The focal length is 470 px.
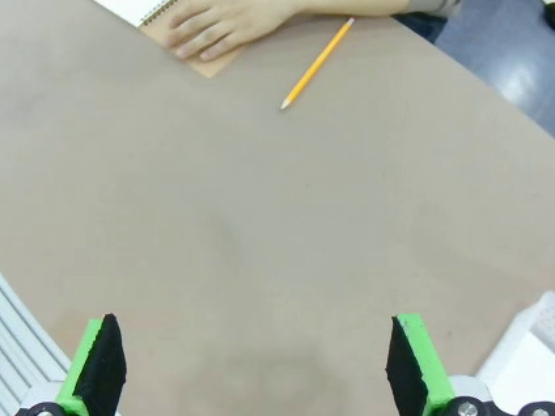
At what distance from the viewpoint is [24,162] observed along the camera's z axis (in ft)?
1.748

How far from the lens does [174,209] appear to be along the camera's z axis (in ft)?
1.694

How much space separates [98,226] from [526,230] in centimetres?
49.8

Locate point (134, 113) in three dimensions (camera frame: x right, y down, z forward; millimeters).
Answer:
(-176, -116, 559)

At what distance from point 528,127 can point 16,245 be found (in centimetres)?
65.8

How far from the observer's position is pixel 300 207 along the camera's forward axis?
52.1cm

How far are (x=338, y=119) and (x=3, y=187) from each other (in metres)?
0.421

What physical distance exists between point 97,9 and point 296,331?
52.2 cm

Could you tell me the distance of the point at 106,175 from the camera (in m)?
0.529

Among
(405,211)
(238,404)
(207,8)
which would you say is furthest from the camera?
(207,8)

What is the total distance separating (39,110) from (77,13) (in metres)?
0.170

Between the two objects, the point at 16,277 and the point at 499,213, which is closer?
the point at 16,277

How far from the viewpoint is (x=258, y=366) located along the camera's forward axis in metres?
0.462

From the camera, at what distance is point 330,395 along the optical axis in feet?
1.487

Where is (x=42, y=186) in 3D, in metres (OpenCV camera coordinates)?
(-0.281, -0.025, 0.523)

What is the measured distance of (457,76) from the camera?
0.589 metres

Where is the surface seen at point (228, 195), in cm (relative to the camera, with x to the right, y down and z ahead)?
(-5.4, -1.4, 52.4)

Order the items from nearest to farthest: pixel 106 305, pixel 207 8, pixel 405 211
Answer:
1. pixel 106 305
2. pixel 405 211
3. pixel 207 8

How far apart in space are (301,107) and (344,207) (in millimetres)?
134

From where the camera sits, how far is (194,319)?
0.476 meters

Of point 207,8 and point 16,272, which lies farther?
point 207,8

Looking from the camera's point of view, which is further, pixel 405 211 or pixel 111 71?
pixel 111 71

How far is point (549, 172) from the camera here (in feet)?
1.789
